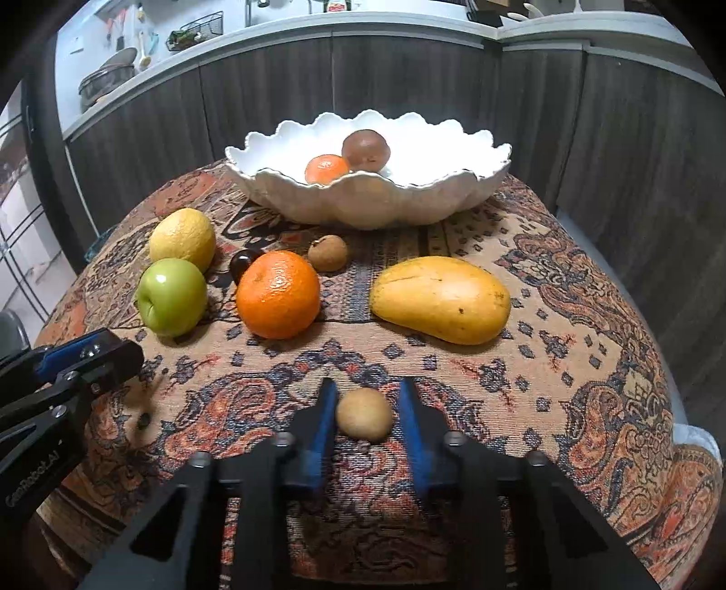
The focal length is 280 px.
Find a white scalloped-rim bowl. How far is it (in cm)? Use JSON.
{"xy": [452, 160], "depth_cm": 28.5}
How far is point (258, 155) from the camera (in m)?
0.263
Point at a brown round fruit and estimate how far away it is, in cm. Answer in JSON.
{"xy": [366, 150], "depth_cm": 26.1}
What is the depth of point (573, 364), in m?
0.131
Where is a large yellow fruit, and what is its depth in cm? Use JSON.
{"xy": [449, 300], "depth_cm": 12.8}
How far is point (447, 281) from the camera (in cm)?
13.2
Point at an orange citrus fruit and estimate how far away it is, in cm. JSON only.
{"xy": [278, 292], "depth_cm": 12.7}
